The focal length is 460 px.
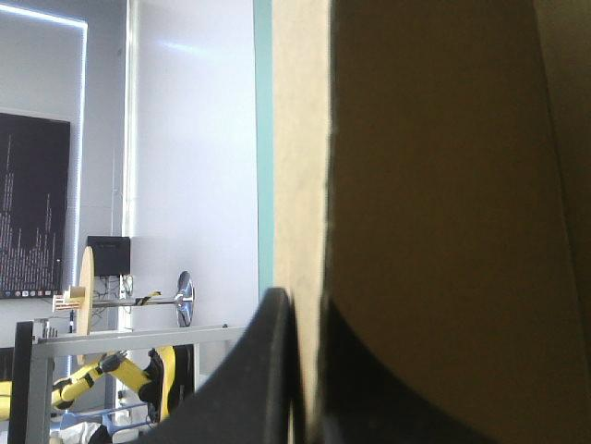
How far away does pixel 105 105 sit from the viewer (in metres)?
3.736

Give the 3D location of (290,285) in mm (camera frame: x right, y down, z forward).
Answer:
(0, 21, 111)

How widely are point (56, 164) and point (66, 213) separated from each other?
377 mm

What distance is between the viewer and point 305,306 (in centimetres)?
9.4

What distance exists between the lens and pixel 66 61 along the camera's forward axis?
3.650 meters

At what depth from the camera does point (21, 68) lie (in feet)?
11.437

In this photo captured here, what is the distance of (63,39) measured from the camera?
12.018ft

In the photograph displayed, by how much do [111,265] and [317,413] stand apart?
11.866 feet

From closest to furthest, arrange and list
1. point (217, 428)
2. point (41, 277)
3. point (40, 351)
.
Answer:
1. point (217, 428)
2. point (40, 351)
3. point (41, 277)

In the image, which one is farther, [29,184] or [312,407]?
[29,184]

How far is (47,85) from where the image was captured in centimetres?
355.4

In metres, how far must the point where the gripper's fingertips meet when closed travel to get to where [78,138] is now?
3.877

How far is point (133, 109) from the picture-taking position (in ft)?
12.557

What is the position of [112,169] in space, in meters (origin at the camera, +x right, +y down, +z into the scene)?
(-1.439, -0.237, 3.679)

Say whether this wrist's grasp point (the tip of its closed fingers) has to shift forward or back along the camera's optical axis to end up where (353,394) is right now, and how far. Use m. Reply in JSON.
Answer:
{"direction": "back", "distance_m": 0.050}

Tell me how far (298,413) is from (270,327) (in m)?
0.017

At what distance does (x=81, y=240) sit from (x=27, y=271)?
407 mm

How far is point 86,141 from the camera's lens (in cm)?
361.8

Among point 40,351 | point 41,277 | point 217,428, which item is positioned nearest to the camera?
point 217,428

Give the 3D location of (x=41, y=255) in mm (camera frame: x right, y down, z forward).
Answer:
(-1811, 409, 3333)

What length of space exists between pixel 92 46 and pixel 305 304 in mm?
4210

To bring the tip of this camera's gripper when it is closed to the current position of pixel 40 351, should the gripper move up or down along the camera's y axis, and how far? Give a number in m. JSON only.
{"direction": "down", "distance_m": 0.362}

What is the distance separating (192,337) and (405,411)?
1.619 metres

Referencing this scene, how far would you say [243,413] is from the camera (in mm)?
65

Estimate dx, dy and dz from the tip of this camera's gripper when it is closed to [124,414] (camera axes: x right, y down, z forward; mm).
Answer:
(-988, 1238, 2596)

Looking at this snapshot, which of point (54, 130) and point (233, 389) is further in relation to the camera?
point (54, 130)

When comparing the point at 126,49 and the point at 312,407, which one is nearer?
the point at 312,407
